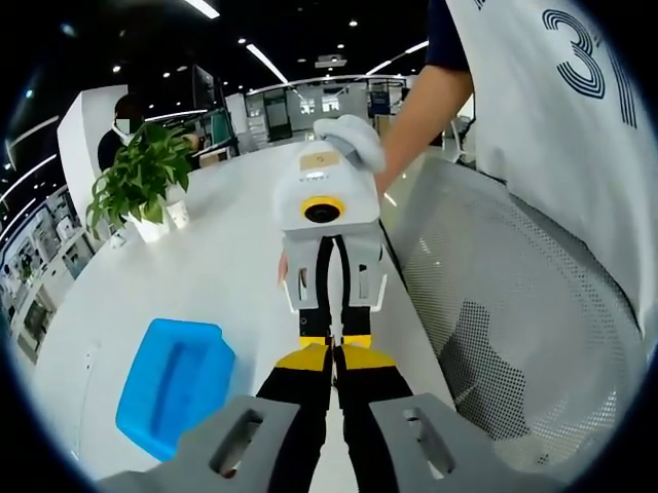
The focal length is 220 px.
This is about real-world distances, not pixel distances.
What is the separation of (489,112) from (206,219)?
2.234 feet

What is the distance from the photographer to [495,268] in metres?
0.189

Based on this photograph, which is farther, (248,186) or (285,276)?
(248,186)

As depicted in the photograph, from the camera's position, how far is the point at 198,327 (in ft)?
0.638

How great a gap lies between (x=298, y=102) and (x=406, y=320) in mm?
6070

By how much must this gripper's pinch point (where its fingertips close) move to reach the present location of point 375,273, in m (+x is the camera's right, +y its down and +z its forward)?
(0.030, -0.039, 0.049)

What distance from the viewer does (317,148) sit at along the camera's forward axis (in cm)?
13.1

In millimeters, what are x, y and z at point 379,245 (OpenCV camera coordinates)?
(37, -2, 170)

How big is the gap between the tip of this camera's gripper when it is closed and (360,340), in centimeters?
3.8

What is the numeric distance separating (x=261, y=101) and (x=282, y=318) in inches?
243.73

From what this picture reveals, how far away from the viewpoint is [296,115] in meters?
4.965

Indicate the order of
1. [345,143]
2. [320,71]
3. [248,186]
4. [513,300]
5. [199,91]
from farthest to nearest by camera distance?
[320,71] > [199,91] > [248,186] > [513,300] > [345,143]

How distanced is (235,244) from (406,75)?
647.2cm

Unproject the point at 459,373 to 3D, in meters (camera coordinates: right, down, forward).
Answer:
(0.135, 0.134, 0.175)

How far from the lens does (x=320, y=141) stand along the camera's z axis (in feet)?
0.445

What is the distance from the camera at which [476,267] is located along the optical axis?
0.213 meters

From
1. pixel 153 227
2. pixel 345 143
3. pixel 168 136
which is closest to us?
pixel 345 143

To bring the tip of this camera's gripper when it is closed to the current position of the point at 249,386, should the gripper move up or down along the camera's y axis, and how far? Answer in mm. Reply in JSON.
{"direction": "down", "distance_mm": 90}

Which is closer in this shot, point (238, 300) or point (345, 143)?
point (345, 143)

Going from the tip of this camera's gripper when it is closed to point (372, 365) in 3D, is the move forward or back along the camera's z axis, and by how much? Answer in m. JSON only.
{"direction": "back", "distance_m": 0.031}

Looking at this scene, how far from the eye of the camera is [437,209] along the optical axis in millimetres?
273

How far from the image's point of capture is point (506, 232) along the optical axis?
0.178 m

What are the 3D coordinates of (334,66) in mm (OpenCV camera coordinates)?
(45, -4669, 4115)

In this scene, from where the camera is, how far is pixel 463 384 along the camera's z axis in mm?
163

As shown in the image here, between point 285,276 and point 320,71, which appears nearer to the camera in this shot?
point 285,276

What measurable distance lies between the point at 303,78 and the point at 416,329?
617.7cm

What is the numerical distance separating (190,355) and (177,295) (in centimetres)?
14.6
